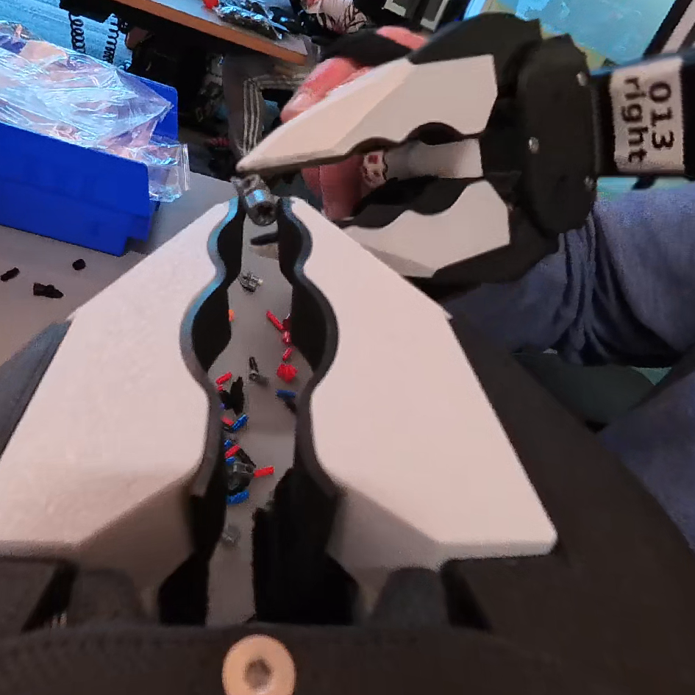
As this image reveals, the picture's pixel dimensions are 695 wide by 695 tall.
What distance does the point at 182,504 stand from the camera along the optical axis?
7.0 centimetres

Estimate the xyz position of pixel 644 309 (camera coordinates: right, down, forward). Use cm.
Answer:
(21.0, -3.4, 46.6)

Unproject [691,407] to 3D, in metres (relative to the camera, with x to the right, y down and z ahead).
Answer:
(0.214, 0.032, 0.424)

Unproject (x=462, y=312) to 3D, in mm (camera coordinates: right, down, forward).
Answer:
(78, -30, 441)

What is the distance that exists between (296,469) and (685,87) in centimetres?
20.4

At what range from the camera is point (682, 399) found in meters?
0.431

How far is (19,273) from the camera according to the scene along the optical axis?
44.0 cm

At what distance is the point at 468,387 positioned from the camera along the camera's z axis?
0.285ft

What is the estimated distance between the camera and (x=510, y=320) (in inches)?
18.17

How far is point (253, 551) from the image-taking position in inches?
14.24

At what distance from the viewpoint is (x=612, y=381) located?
2.070ft

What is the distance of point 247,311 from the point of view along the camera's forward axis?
20.80 inches

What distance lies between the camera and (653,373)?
2.232ft
